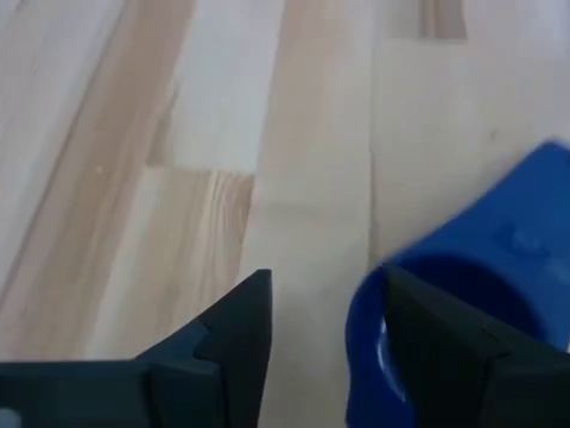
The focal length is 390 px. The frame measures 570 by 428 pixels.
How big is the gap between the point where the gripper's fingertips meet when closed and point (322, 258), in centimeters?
3.3

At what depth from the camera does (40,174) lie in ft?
0.53

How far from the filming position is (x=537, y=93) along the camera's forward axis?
6.92 inches

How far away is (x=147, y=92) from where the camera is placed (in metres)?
0.18

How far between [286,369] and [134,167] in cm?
10.2

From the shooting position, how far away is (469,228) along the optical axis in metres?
0.12

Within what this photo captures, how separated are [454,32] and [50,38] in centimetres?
20.9

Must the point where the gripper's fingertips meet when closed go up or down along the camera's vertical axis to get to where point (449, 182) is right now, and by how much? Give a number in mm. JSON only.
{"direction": "up", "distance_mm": 33}

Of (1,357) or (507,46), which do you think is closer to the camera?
(1,357)

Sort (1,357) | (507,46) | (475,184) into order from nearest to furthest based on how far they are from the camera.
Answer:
(1,357) < (475,184) < (507,46)

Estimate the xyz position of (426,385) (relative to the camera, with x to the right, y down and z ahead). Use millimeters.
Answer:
(29, 35, 78)

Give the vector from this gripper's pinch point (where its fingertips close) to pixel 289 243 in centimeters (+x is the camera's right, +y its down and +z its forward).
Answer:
(-1.0, -0.9, 3.6)

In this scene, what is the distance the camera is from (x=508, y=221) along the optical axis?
4.74 inches

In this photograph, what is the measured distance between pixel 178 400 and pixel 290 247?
0.10m

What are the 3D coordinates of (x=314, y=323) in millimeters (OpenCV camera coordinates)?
(10, 38, 132)

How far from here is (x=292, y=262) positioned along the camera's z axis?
0.14 meters

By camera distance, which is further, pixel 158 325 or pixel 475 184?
pixel 475 184

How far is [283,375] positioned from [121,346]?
5.6cm

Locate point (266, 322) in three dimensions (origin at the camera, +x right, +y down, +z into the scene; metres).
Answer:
(-0.004, 0.025, 0.089)

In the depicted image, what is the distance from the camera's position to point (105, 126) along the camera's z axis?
0.17m

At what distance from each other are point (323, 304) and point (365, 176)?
0.06m

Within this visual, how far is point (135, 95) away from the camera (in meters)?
0.18

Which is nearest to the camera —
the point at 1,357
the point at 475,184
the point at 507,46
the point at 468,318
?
the point at 468,318

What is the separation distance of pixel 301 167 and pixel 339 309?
6.1 cm

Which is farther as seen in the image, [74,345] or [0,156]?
[0,156]

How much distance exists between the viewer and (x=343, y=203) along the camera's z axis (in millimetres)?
152

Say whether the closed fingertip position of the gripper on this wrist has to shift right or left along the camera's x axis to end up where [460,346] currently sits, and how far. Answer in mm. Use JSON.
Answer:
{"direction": "right", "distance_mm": 18}
